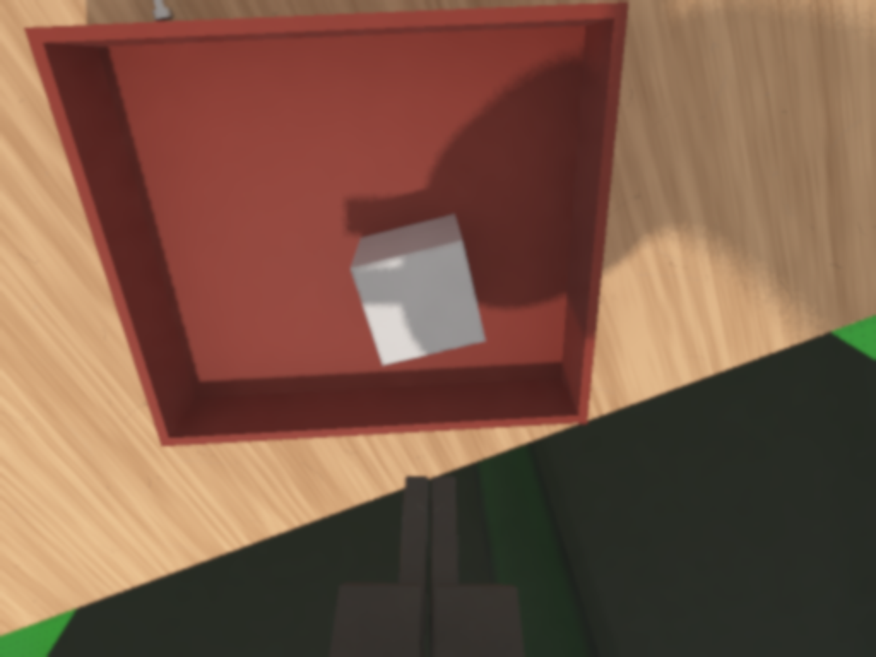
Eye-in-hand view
Along the camera's viewing axis, the tray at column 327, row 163 is 7.2 inches out.
To be level with the cube, the gripper must still advance 2.5 inches.
Checking the point at column 209, row 233 against the point at column 29, row 192, the one nearer my gripper is the point at column 209, row 233.
Measured along the approach axis, the fingertips are short of the point at column 60, row 423 by 3.0 inches.
To bring the tool in line with the tray, nudge it left.
For the fingers to line up with the cube, the hand should shift 0.2 inches to the left.
